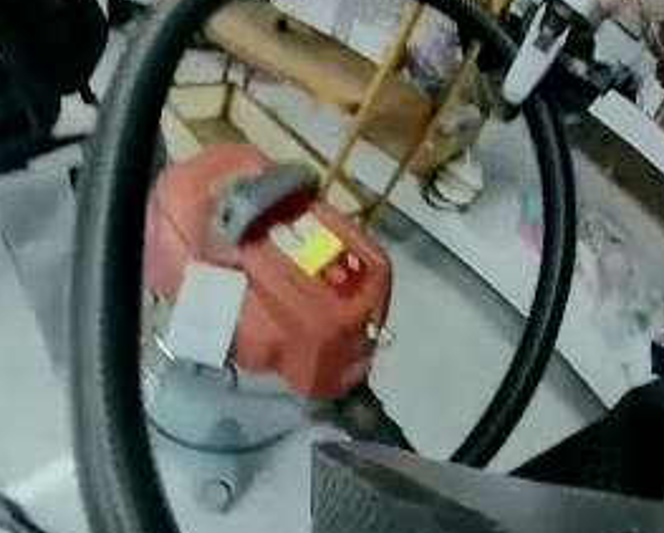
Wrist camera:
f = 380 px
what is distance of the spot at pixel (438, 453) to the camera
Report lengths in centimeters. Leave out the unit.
80.4

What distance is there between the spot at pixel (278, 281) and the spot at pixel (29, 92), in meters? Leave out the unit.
0.450

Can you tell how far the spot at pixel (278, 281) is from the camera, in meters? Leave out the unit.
0.344

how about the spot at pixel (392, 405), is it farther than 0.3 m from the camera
yep

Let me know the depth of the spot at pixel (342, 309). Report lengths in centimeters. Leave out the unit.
35.8

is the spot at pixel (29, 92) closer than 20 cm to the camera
nope

